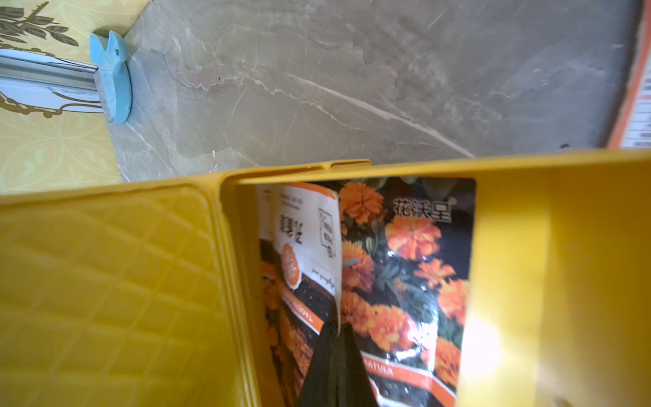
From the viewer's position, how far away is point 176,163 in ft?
1.26

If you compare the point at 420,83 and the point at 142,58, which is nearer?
the point at 420,83

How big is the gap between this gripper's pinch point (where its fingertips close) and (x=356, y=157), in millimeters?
153

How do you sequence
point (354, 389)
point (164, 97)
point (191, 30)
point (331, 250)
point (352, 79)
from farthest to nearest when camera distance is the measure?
1. point (164, 97)
2. point (191, 30)
3. point (352, 79)
4. point (331, 250)
5. point (354, 389)

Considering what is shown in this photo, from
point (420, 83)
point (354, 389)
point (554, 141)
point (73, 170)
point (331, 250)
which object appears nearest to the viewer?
point (354, 389)

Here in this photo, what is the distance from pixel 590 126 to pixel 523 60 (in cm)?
5.4

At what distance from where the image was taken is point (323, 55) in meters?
0.21

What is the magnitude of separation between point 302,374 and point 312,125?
196mm

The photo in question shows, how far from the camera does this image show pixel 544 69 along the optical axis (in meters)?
0.14

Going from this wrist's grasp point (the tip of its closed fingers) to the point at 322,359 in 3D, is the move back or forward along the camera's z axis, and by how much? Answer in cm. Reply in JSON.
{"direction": "back", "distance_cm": 2.3}

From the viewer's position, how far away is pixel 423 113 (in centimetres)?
18.0

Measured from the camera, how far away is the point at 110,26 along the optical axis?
0.40 meters

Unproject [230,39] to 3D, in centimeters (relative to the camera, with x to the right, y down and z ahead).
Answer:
(-11.9, -18.3, 27.2)

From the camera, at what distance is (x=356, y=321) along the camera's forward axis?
13.9 centimetres

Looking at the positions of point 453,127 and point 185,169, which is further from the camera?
point 185,169

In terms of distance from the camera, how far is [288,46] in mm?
233

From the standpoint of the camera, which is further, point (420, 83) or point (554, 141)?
point (420, 83)

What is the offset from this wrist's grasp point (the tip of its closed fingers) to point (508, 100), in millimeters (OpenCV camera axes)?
(118, -115, 58)

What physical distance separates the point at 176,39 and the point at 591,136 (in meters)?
0.46

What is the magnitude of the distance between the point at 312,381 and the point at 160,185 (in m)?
0.07

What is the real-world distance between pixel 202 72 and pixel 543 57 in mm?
358

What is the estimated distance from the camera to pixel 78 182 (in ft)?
1.68

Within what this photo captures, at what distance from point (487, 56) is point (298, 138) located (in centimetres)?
17.0

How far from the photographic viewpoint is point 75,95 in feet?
1.68

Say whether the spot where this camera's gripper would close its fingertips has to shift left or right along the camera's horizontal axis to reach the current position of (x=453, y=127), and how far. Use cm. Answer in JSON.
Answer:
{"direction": "right", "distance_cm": 9.1}

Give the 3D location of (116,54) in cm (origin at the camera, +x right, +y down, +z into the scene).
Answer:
(-33.2, -21.6, 35.3)

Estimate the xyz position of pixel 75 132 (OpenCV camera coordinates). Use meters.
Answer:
(-0.573, -0.150, 0.513)
